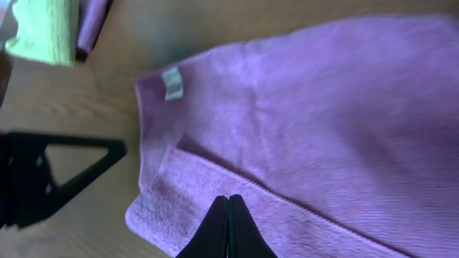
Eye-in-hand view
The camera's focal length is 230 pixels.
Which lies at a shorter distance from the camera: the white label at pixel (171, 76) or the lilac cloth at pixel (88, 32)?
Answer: the white label
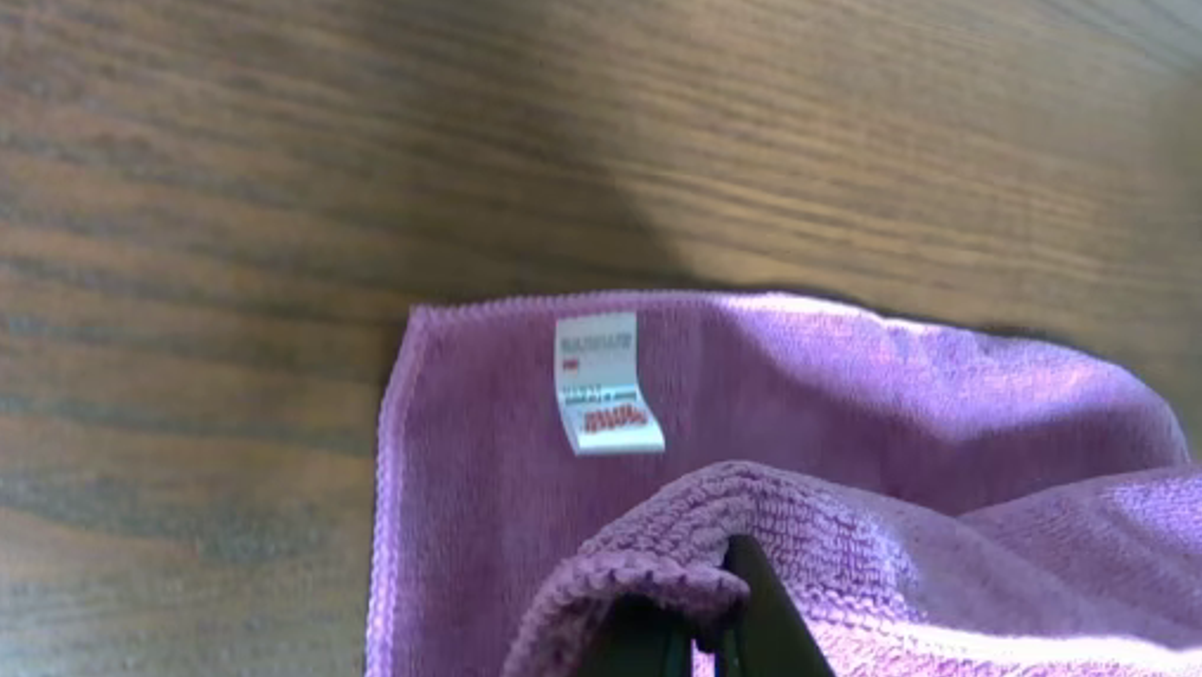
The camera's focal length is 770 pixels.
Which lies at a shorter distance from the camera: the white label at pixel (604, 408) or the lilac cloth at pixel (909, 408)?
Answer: the white label
